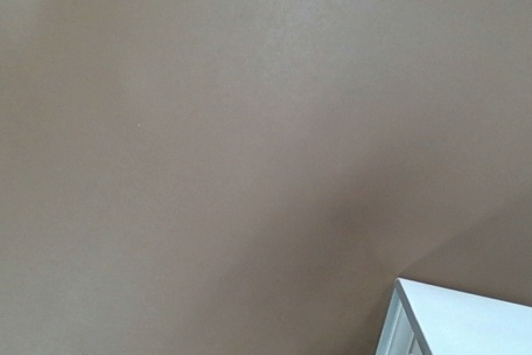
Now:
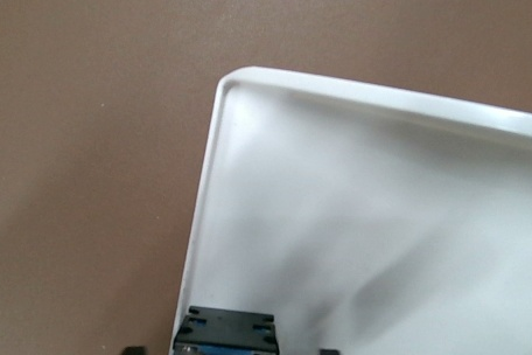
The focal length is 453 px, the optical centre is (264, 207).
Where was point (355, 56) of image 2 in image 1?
[345, 238]
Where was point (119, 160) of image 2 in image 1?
[209, 289]
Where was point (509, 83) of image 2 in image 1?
[438, 254]
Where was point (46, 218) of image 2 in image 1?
[167, 318]
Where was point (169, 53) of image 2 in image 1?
[238, 234]
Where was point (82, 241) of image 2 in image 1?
[187, 330]
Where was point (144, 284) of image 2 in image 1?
out of view
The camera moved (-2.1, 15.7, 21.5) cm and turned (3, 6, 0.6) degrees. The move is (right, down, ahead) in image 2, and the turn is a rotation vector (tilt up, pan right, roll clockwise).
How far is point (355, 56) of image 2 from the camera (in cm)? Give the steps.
Same point in image 1: (345, 238)
Lens distortion: small
Without the rotation = (345, 238) rotated by (-3, -6, -0.6) degrees = (297, 261)
Parallax in y = 261 - 56 = 205 px
Pixels from centre = 261 - 207 = 54 px
Depth = (focal length * move down - pixels from centre * move ahead) / parallax = (453 * 15.7 - 54 * 21.5) / 205 = (7112.1 - 1161) / 205 = 5951.1 / 205 = 29.0 cm
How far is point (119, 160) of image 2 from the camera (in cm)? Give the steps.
Same point in image 1: (209, 289)
Lens distortion: small
Without the rotation = (209, 289) rotated by (-3, -6, -0.6) degrees = (160, 316)
Parallax in y = 316 - 160 = 156 px
Pixels from centre = 316 - 207 = 109 px
Depth = (focal length * move down - pixels from centre * move ahead) / parallax = (453 * 15.7 - 109 * 21.5) / 156 = (7112.1 - 2343.5) / 156 = 4768.6 / 156 = 30.6 cm
